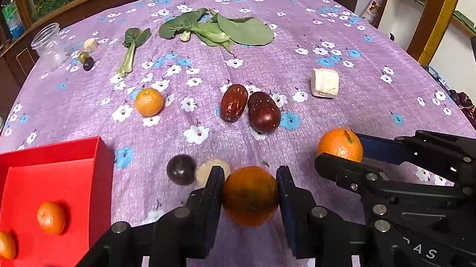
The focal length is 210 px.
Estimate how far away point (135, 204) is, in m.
0.16
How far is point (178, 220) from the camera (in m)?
0.07
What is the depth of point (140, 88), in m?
0.25
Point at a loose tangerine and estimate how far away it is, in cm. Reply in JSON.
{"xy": [149, 101], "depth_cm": 21.3}
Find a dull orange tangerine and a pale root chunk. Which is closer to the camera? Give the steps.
Dull orange tangerine: pixel (249, 195), depth ≈ 9.9 cm
Pale root chunk: pixel (325, 83), depth ≈ 24.0 cm
Comparison: 9.9 < 24.0
Closer: dull orange tangerine
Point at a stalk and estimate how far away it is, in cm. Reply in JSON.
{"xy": [131, 48], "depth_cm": 30.7}
